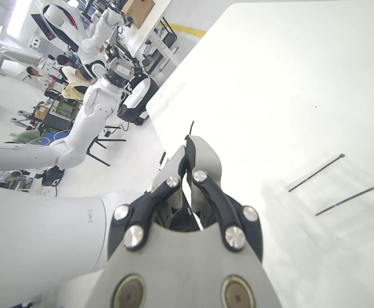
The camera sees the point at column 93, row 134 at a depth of 51.9 cm.
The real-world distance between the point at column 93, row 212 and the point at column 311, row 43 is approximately 72.6 cm.
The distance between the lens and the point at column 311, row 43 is 30.8 cm.
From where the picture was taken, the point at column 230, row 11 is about 53.2 cm away.
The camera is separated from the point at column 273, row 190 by 26.1 cm.
